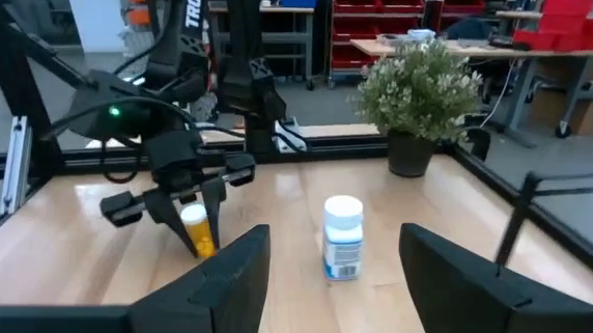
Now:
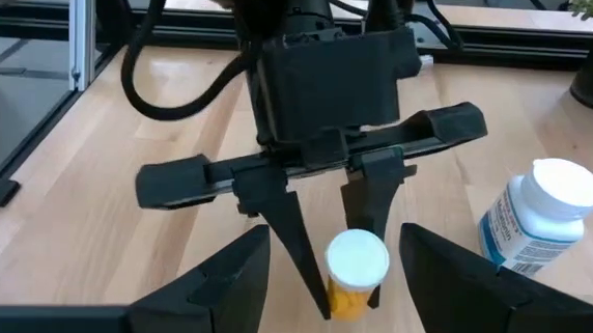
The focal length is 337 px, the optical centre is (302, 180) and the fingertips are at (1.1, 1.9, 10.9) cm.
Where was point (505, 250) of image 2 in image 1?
[329, 260]
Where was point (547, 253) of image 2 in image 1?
[350, 254]
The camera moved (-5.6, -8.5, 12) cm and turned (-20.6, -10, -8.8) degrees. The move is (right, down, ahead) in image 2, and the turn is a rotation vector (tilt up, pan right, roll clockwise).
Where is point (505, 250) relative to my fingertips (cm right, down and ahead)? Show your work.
In image 1: (329, 260)
Lens distortion: small
Without the rotation = (329, 260) rotated by (20.6, 10, 8.8) degrees = (385, 146)
Parallax in x = 385 - 505 = -120 px
Pixels from centre = 385 - 302 = 83 px
Depth = (focal length · move right - pixels from centre · move ahead) / parallax = (337 · (-5.6) - 83 · 12) / (-120) = (-1887.2 - 996) / (-120) = -2883.2 / (-120) = 24.0 cm
Right of the camera = (x - centre x) · depth / focal length = (505 - 302) · 24.0 / 337 = 14.5 cm
Down from the camera = (y - centre y) · depth / focal length = (250 - 180) · 24.0 / 337 = 5.0 cm
From the fingertips = (right, down, depth) - fingertips = (14.5, 5.0, 24.0) - (1.1, 1.9, 10.9) = (13.4, 3.1, 13.1) cm
Between the fingers? no
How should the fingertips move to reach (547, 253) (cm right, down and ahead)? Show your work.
In image 1: (350, 254)
Lens distortion: small
Without the rotation = (350, 254) rotated by (20.6, 10, 8.8) degrees = (408, 143)
Parallax in x = 408 - 547 = -139 px
Pixels from centre = 408 - 302 = 106 px
Depth = (focal length · move right - pixels from centre · move ahead) / parallax = (337 · (-5.6) - 106 · 12) / (-139) = (-1887.2 - 1272) / (-139) = -3159.2 / (-139) = 22.7 cm
Right of the camera ≈ 16.7 cm
Down from the camera ≈ 5.0 cm
From the fingertips = (right, down, depth) - fingertips = (16.7, 5.0, 22.7) - (1.1, 1.9, 10.9) = (15.6, 3.1, 11.8) cm
Between the fingers? no
